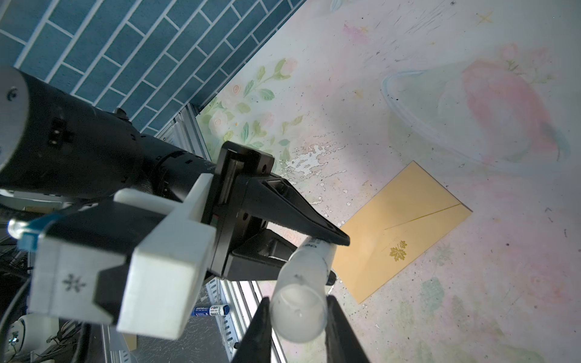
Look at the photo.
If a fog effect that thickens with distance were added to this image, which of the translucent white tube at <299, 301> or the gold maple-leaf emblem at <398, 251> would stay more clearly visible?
The translucent white tube
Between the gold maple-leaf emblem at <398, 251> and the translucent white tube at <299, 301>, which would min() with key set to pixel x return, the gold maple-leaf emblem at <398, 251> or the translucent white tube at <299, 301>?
The translucent white tube
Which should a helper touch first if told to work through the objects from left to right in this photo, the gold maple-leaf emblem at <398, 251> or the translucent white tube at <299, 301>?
The translucent white tube
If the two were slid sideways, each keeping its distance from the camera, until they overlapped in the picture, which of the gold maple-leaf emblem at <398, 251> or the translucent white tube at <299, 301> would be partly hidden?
The gold maple-leaf emblem
